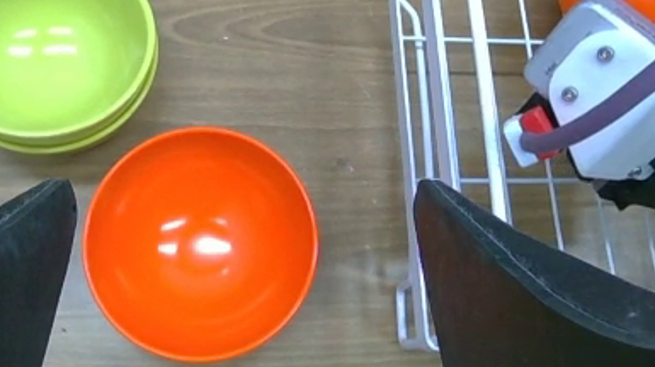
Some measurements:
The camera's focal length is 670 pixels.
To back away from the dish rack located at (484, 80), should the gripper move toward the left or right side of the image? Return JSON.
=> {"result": "left"}
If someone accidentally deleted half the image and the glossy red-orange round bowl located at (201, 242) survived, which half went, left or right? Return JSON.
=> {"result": "right"}
